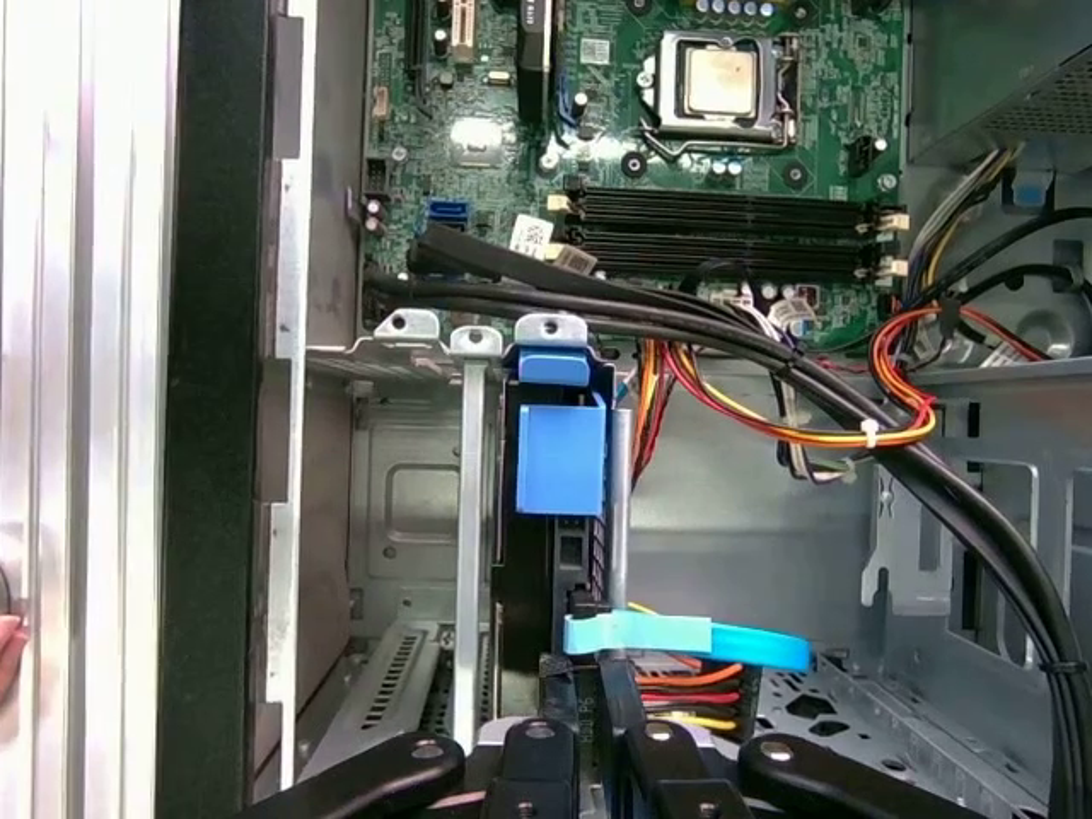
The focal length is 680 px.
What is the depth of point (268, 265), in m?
0.15
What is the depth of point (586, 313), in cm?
23.4
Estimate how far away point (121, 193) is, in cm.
30.9
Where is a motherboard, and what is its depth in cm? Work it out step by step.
Position in the image: (661, 144)
Edges: (365, 173), (898, 173)
Size in the image = 898 - 365 = 533 px
Actual size ~ 24.5 cm
Depth = focal length * actual size / size in the image = 680 * 24.5 / 533 = 31.3 cm
